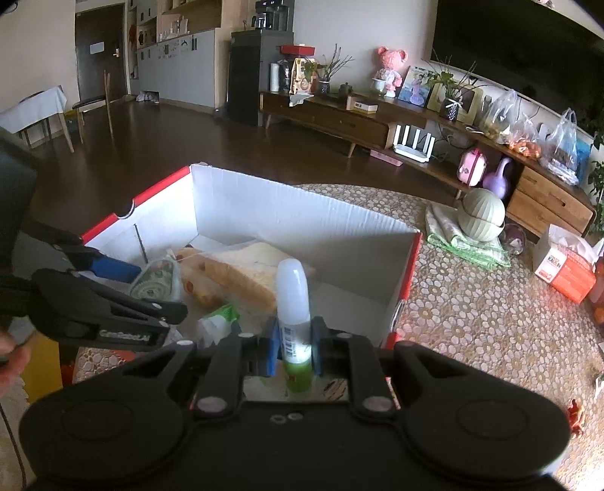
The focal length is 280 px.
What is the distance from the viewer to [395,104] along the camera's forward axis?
59.27 inches

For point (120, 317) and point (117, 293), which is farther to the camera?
point (117, 293)

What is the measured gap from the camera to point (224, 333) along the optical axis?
0.738 ft

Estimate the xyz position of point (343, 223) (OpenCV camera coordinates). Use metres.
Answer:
(0.047, -0.035, 0.280)

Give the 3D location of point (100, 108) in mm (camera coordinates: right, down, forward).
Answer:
(-3083, -2344, 3159)

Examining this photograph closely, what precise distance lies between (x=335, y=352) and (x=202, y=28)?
12.045 feet

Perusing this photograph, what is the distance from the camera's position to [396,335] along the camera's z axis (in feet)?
0.530

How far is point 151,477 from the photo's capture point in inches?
1.32

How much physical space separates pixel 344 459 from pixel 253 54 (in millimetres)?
2573

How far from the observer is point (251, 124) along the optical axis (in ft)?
7.680

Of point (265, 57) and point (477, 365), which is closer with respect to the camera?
point (477, 365)

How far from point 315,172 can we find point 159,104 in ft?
10.218

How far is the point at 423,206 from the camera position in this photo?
50.5 cm

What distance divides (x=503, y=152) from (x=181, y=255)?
1583 mm

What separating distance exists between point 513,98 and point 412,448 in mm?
1744

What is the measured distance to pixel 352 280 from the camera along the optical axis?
0.315 meters

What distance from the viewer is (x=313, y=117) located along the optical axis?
74.69 inches

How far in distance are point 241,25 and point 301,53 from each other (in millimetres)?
915

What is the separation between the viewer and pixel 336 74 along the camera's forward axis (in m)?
1.897

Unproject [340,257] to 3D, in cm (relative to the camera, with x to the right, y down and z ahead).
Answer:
(4.8, 0.0, 30.5)

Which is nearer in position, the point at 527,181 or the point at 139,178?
the point at 527,181

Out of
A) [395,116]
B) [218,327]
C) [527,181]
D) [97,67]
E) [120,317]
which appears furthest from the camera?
[97,67]

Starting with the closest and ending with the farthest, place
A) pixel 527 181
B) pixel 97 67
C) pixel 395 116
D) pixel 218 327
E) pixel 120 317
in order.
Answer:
1. pixel 120 317
2. pixel 218 327
3. pixel 527 181
4. pixel 395 116
5. pixel 97 67
